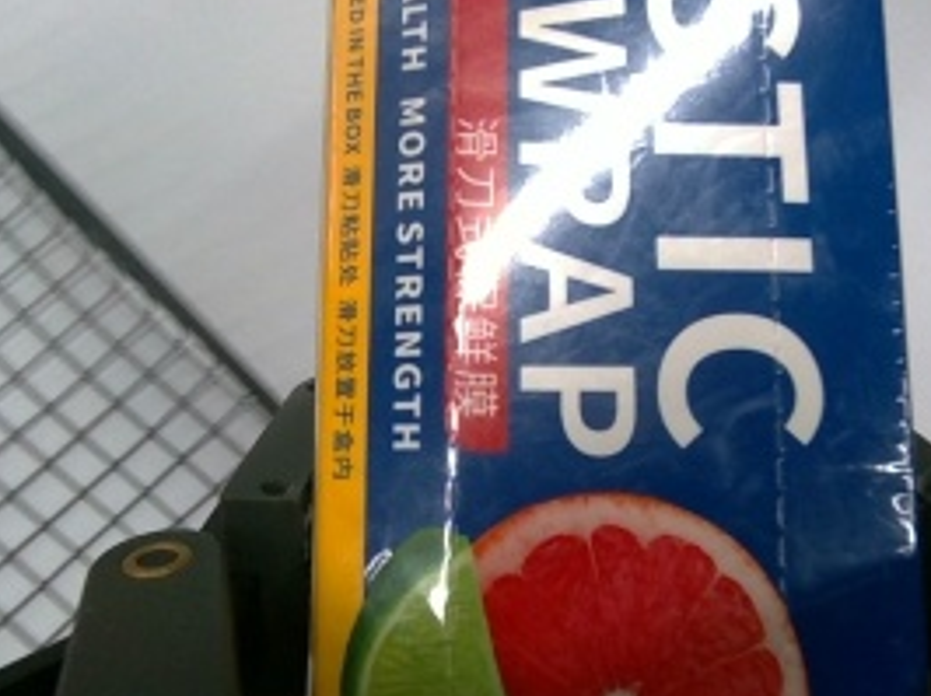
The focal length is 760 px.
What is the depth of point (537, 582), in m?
0.069
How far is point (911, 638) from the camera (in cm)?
6.8
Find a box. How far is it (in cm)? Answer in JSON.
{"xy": [621, 638], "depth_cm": 6.8}
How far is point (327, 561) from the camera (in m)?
0.070
